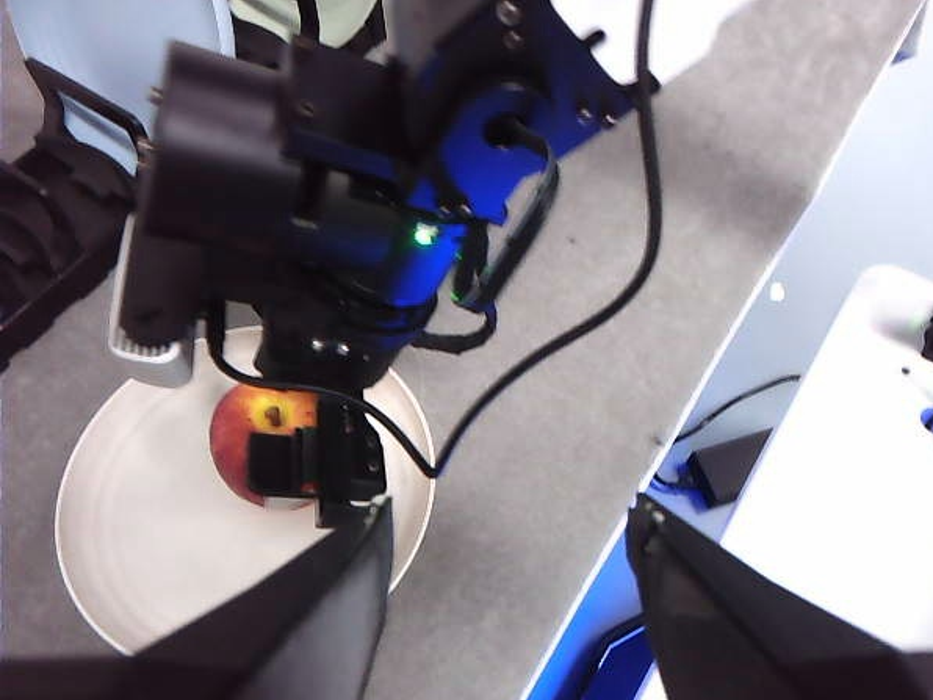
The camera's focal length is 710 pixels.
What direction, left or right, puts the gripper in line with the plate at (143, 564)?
Left for the plate at (143, 564).

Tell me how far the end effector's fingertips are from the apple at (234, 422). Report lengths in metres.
My estimate: 0.245m.

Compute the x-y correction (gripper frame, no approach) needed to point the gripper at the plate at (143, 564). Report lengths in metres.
You'd move 0.202m left and 0.162m down.

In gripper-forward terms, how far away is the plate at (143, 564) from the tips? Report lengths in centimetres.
21.6cm from the fingertips.

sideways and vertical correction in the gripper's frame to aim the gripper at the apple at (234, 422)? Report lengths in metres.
It's 0.132m left and 0.068m down in the gripper's frame.

